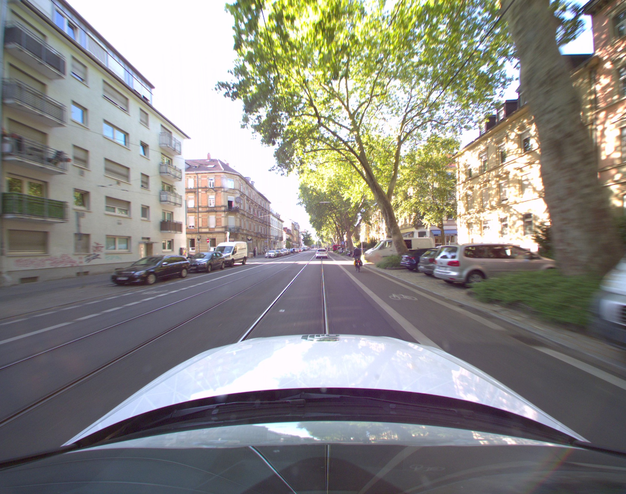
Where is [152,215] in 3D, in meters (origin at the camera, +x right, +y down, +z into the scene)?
(-14.84, -2.66, 21.03)

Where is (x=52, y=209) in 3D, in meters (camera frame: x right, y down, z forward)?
(-14.23, -1.93, 12.57)

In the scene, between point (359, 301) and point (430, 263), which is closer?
point (359, 301)

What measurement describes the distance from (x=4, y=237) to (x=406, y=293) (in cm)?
1831

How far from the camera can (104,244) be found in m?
16.4

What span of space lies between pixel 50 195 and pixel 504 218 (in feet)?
110

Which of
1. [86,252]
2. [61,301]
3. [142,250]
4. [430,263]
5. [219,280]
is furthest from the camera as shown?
[142,250]

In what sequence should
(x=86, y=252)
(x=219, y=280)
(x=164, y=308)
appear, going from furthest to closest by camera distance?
(x=86, y=252) → (x=219, y=280) → (x=164, y=308)

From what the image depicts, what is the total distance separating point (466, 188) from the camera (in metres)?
26.9

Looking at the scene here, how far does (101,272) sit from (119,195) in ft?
18.8

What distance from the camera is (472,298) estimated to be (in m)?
6.78

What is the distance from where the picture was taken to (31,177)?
12.2 m

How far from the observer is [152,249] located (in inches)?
824

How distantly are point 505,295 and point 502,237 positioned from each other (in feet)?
68.0

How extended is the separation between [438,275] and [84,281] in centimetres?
1781

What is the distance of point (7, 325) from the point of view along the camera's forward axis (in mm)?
5622

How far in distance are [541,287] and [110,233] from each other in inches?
911

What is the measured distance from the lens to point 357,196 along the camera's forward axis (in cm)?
2887

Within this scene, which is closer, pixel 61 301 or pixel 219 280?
pixel 61 301

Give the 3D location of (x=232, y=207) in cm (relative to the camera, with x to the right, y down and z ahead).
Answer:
(-1688, -741, 4644)

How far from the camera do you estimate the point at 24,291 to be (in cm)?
995

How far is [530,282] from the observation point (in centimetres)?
567

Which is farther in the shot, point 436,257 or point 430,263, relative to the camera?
point 430,263
